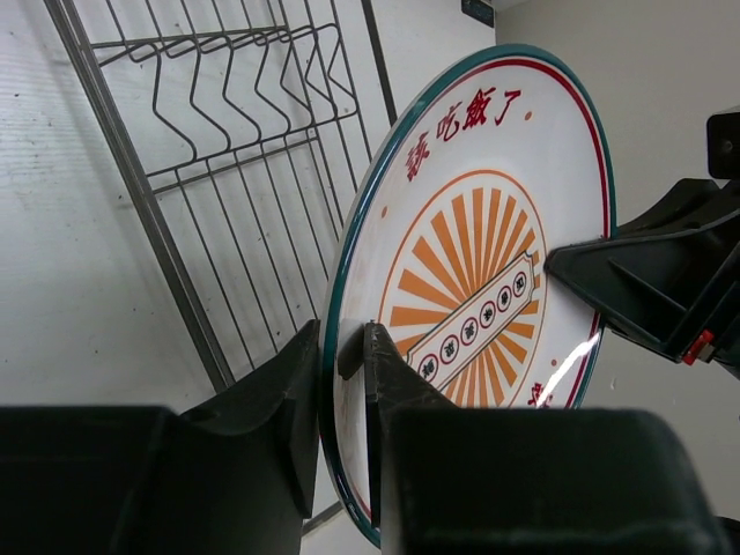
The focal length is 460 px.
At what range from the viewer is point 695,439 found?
73.4cm

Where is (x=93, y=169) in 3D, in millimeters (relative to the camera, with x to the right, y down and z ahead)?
(-208, -87, 349)

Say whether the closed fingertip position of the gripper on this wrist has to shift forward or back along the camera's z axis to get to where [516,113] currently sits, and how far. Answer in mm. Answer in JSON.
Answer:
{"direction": "forward", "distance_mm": 26}

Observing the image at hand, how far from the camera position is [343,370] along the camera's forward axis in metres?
0.133

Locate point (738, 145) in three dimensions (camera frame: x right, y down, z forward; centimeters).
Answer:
(22.6, -8.2, 26.9)

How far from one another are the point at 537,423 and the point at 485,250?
0.164 m

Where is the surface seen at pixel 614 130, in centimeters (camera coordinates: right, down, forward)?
(42.1, -25.2, 74.7)

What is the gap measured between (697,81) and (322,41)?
566 millimetres

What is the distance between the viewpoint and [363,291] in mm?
140

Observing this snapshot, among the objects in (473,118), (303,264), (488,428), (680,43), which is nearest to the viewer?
(488,428)

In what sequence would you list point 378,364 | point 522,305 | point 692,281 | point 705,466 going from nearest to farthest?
point 378,364, point 522,305, point 692,281, point 705,466

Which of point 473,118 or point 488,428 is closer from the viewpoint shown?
point 488,428

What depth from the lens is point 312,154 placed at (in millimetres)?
508

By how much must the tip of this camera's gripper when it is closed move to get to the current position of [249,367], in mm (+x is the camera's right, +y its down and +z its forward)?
(-109, 70, 314)

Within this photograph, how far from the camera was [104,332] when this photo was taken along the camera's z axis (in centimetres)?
36.3

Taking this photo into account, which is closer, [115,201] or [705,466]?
[115,201]

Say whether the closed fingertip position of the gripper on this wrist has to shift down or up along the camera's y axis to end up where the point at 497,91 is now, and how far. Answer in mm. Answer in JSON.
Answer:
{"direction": "up", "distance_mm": 85}

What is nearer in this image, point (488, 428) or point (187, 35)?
point (488, 428)

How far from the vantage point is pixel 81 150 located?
1.125 feet

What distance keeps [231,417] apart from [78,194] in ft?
1.133

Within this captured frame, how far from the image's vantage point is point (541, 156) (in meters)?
0.198

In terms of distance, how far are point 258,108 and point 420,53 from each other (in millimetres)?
303

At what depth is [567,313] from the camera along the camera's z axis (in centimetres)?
24.5

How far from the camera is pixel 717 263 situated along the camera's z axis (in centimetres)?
23.4

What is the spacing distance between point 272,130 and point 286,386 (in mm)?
423

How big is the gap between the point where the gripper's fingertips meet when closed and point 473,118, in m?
0.087

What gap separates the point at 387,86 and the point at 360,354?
1.737ft
